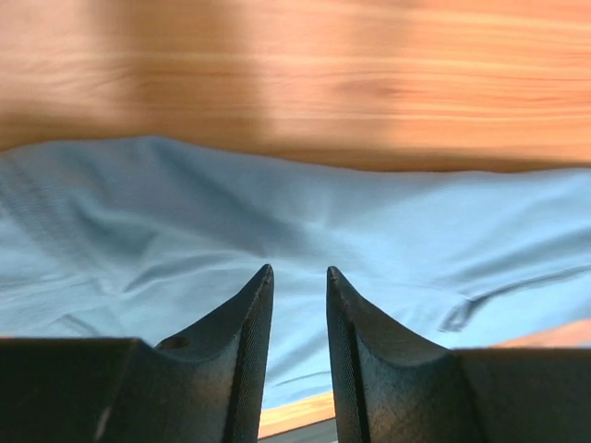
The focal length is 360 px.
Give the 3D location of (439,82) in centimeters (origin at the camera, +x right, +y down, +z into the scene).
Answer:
(5.1, -5.2, 13.2)

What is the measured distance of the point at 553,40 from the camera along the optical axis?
132 millimetres

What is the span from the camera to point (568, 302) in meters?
0.354

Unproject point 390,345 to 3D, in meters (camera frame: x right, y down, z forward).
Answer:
(0.018, 0.024, 0.072)

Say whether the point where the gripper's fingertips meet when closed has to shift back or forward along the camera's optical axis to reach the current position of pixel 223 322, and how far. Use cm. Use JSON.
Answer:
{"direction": "back", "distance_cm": 6.2}

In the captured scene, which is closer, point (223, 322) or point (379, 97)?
point (223, 322)

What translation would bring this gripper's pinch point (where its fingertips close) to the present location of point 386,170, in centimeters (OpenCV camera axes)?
(3.8, -4.4, 0.9)

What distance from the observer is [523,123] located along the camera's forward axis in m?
0.160

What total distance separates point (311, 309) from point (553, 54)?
0.164m

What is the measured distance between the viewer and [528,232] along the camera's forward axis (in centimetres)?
20.9

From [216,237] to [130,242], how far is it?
1.23 inches

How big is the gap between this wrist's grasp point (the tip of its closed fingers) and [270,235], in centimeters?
2.0

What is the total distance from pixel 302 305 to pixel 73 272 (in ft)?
0.379

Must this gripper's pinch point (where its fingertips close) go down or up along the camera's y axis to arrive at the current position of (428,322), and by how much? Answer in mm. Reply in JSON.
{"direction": "down", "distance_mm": 56}

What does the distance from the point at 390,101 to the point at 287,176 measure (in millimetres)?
47

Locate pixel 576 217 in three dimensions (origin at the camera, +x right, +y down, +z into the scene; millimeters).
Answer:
(167, -4, 216)

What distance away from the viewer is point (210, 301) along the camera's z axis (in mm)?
170

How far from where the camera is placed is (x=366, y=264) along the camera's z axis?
0.617ft

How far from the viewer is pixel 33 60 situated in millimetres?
91

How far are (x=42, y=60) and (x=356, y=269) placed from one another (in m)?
0.153

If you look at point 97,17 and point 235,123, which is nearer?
point 97,17

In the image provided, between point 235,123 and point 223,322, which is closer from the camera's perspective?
point 223,322

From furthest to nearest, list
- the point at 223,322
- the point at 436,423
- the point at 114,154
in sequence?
the point at 114,154 → the point at 223,322 → the point at 436,423

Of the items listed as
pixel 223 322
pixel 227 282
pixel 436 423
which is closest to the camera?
pixel 436 423

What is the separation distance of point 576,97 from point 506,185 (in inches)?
1.82

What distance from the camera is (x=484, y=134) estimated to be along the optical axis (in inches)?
6.23

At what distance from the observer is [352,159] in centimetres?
14.8
